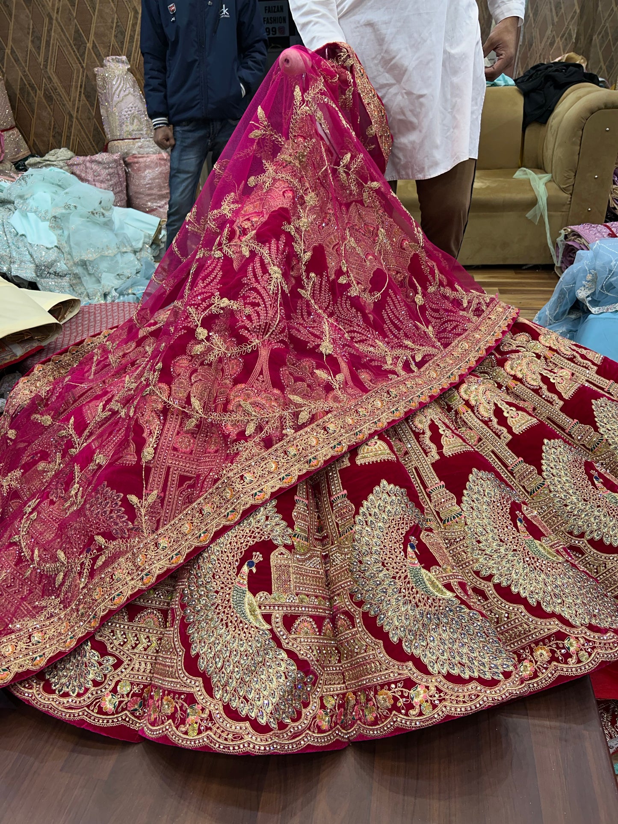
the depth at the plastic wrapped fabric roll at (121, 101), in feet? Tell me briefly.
Estimated at 12.0 feet.
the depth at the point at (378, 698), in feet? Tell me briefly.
Estimated at 5.0 feet.
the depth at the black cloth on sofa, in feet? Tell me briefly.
Estimated at 11.6 feet.
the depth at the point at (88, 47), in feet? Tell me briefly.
Estimated at 12.4 feet.
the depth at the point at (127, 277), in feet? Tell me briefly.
Estimated at 9.6 feet.
